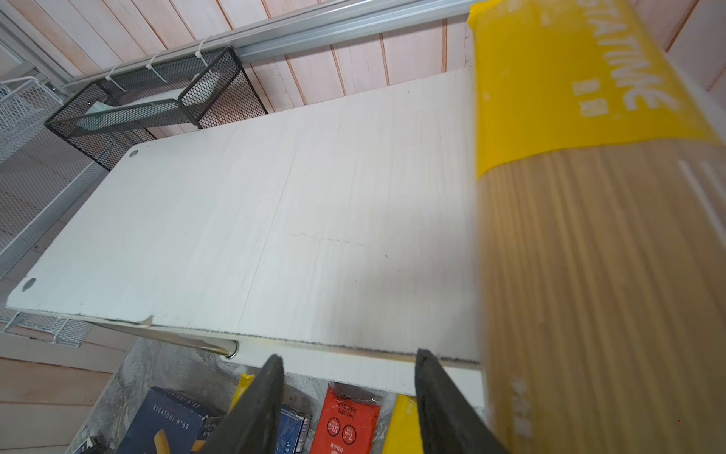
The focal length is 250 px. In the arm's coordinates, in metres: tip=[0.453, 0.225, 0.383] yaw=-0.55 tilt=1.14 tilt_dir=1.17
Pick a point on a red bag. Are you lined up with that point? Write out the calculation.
Red bag: at (346, 424)
Where the gripper would land if it went straight down: (356, 375)
Offset right in the picture ≈ -0.108 m
Offset up in the picture ≈ -0.013 m
Picture right, in the arm's axes = (cos(yaw), sin(yaw)) = (cos(-0.55), sin(-0.55)) = (0.853, -0.523)
Picture up, in the arm's axes = (-sin(yaw), cos(yaw)) = (0.523, 0.853)
Move = offset right · picture right + offset up · picture up = -0.108 · (0.853, -0.523) + (-0.013) · (0.523, 0.853) = (-0.099, 0.045) m
Goal = tip + move = (0.453, 0.225) + (-0.099, 0.045) = (0.354, 0.270) m
Distance to move = √((-0.099)² + 0.045²) = 0.109 m
Lined up (within 0.02 m)? 0.109 ≥ 0.02, so no
